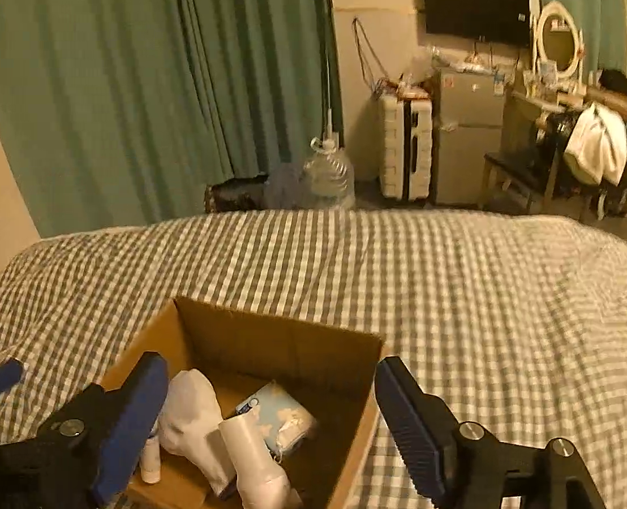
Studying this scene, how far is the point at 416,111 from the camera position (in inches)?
65.58

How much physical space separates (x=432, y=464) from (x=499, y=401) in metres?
0.321

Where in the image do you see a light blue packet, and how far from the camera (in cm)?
(279, 410), 31.2 cm

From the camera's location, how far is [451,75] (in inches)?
62.31

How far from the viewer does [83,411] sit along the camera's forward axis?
69mm

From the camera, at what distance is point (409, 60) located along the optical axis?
1882 millimetres

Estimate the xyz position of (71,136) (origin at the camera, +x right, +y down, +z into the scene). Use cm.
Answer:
(-84.7, -43.9, 97.5)

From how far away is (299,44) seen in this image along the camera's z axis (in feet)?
6.363

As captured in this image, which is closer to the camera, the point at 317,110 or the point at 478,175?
the point at 478,175

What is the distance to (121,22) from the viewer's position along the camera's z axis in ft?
3.820

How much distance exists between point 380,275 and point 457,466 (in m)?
0.406

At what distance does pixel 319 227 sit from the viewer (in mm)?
579

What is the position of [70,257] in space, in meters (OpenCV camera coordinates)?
(-0.473, 0.001, 0.565)

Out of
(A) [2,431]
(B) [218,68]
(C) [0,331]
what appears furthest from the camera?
(B) [218,68]

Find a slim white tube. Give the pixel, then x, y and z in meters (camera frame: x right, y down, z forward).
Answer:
(151, 461), at (-0.150, 0.200, 0.265)

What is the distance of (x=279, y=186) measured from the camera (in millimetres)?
1956

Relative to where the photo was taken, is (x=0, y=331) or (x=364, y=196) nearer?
(x=0, y=331)

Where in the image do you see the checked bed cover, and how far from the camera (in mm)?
(499,311), 412 mm

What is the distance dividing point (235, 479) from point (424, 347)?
247 millimetres

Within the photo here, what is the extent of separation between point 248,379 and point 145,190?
4.614ft

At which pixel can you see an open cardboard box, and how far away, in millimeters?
(273,334), 317 millimeters

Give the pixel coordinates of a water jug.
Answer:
[327,176]
